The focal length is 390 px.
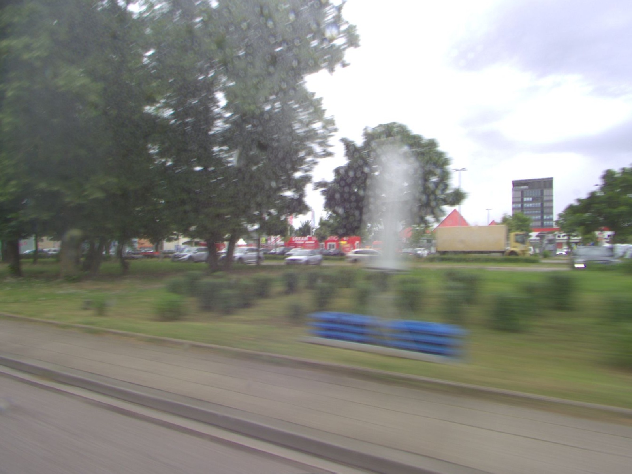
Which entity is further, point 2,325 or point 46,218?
point 46,218

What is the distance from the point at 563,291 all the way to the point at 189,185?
15.4 m

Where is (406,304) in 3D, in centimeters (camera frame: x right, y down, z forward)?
(186, 135, 806)

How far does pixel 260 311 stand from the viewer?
9319 mm

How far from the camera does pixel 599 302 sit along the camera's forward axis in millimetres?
9165

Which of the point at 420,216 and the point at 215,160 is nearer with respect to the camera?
the point at 215,160

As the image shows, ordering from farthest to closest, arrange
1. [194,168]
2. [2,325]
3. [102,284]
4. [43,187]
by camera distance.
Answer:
[194,168], [102,284], [43,187], [2,325]

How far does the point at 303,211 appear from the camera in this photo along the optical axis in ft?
90.9

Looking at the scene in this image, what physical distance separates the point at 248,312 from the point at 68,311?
396cm

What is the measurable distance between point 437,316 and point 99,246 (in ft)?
59.6

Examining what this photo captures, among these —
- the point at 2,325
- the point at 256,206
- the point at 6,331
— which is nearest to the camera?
the point at 6,331

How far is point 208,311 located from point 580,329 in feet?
25.3

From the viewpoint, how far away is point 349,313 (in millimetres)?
8848

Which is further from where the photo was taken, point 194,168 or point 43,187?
point 194,168

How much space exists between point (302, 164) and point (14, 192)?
17.1 metres

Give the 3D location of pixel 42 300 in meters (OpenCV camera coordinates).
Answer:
(-7.63, 1.69, 10.57)

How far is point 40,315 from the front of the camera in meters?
7.62

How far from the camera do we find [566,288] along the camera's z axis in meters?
8.42

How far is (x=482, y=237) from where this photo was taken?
39.6 meters

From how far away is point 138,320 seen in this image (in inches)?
299

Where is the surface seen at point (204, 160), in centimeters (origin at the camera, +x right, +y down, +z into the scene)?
(-560, -368, 1941)

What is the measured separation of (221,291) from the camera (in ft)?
33.9

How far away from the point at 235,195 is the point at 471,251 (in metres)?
28.8
